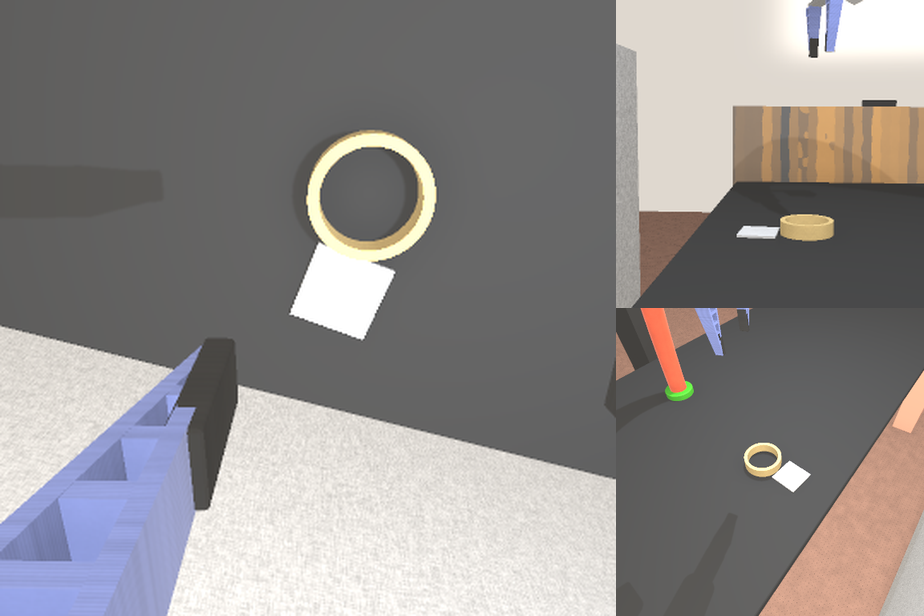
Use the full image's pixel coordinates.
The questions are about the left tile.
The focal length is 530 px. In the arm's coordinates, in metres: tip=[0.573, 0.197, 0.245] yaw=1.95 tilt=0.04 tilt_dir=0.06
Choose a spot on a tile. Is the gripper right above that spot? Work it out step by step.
Tile: at (341, 291)
Going straight down, the gripper lands at: (354, 159)
Offset right in the picture: about -0.006 m
Offset up in the picture: about -0.105 m
Picture right, in the arm's axes = (cos(yaw), sin(yaw)) = (cos(1.95), sin(1.95)) = (-0.370, 0.929)
Picture up, in the arm's axes = (-sin(yaw), cos(yaw)) = (-0.929, -0.370)
Move = offset right * picture right + offset up * picture up = -0.006 * (-0.370, 0.929) + (-0.105) * (-0.929, -0.370) = (0.100, 0.033) m
Goal = tip + move = (0.573, 0.197) + (0.100, 0.033) = (0.673, 0.230) m
Distance to move = sqrt(0.100^2 + 0.033^2) = 0.105 m
Lined up (within 0.02 m)? 0.105 >= 0.02, so no
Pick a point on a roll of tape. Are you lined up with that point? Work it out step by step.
Roll of tape: at (404, 232)
Going straight down, the gripper lands at: (354, 159)
Offset right in the picture: about 0.040 m
Offset up in the picture: about -0.051 m
Picture right, in the arm's axes = (cos(yaw), sin(yaw)) = (cos(1.95), sin(1.95)) = (-0.370, 0.929)
Picture up, in the arm's axes = (-sin(yaw), cos(yaw)) = (-0.929, -0.370)
Move = offset right * picture right + offset up * picture up = 0.040 * (-0.370, 0.929) + (-0.051) * (-0.929, -0.370) = (0.033, 0.056) m
Goal = tip + move = (0.573, 0.197) + (0.033, 0.056) = (0.606, 0.253) m
Distance to move = sqrt(0.033^2 + 0.056^2) = 0.065 m
Lined up (within 0.02 m)? 0.065 >= 0.02, so no
